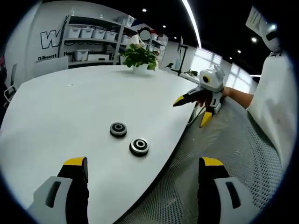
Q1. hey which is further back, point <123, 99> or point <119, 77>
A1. Point <119, 77>.

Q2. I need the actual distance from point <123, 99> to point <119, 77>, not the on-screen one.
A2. Approximately 390 mm.

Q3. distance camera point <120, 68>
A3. Approximately 1095 mm.

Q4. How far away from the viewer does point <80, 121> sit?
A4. Approximately 238 mm.

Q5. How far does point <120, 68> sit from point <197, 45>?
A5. Approximately 5558 mm.

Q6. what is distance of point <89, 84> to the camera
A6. Approximately 462 mm.

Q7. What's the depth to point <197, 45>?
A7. Approximately 4127 mm.

